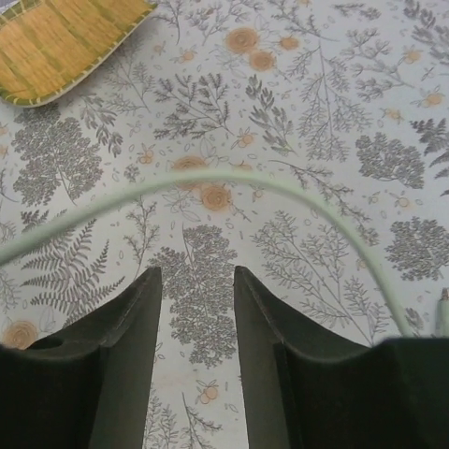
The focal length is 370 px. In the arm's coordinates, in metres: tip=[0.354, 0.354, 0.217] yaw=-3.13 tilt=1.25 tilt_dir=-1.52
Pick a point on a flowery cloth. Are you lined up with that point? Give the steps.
Flowery cloth: at (363, 103)
Spot straight below the gripper: (230, 329)
Gap right in the image ≈ 0.148 m
Gap up in the image ≈ 0.226 m
Image right, in the arm's axes = (cos(yaw), sin(yaw)) = (cos(-3.13), sin(-3.13)) = (-1.000, -0.012)
Image up, in the arm's axes = (-sin(yaw), cos(yaw)) = (0.012, -1.000)
Move = gap right × image right + gap up × image up = 0.148 × (-1.000, -0.012) + 0.226 × (0.012, -1.000) = (-0.145, -0.228) m
Goal = tip + move = (0.354, 0.354) + (-0.145, -0.228) = (0.209, 0.126) m
Length of the move = √((-0.145)² + (-0.228)²) = 0.270 m
Lined up (within 0.02 m)? 0.270 ≥ 0.02, so no
